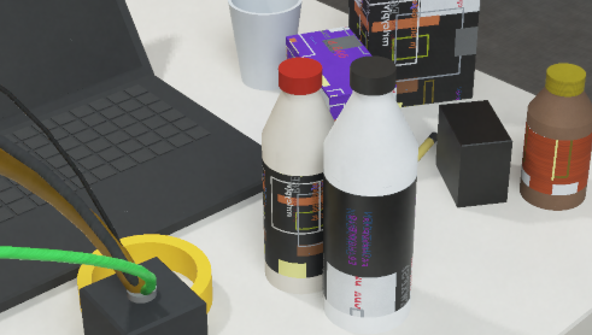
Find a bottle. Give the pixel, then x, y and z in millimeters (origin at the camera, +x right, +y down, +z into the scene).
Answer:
(296, 178), at (0, 8, 915)

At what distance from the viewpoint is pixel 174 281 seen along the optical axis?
85.7cm

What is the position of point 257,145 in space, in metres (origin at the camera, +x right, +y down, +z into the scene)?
(-0.033, -0.019, 1.120)

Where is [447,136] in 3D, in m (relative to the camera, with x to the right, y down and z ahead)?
(0.122, -0.025, 1.065)

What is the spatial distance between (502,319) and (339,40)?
0.319 metres

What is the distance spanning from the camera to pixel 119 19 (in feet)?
3.984

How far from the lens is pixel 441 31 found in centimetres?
116.0

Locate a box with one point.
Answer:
[418, 0]

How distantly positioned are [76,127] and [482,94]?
0.369 meters

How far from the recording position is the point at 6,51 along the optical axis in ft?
3.784

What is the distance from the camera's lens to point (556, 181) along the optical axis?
41.01 inches

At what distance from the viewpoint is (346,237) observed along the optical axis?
0.893 meters

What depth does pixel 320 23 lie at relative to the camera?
1335 mm

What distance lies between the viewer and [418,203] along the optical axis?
1.068m
